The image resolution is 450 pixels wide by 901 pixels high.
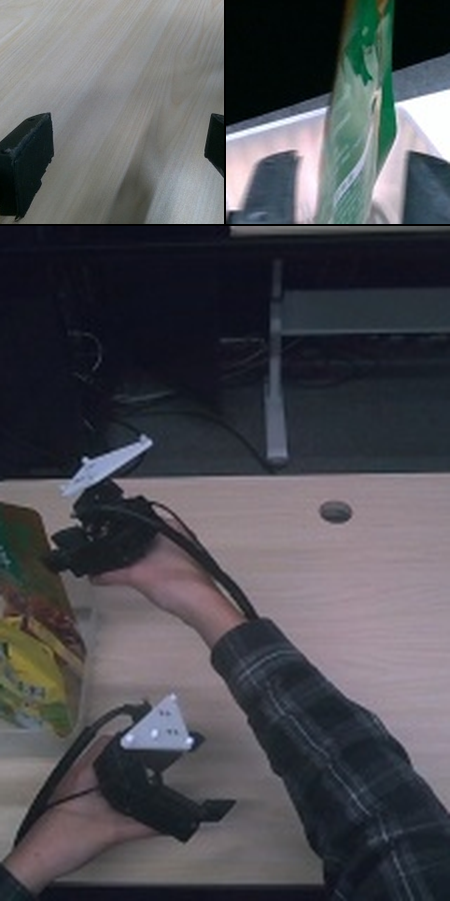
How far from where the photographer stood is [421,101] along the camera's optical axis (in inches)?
15.98

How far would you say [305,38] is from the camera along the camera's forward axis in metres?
1.014

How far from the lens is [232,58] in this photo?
96.9 cm

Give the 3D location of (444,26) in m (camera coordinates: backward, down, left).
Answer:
(-1.192, -0.220, -0.278)

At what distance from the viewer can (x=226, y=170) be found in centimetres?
26.0

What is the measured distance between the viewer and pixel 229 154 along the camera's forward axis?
254 millimetres

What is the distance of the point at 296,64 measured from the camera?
1051mm

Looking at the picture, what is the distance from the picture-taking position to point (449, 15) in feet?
3.833

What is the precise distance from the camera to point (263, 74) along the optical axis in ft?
3.370

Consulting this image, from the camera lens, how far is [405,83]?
1.463m
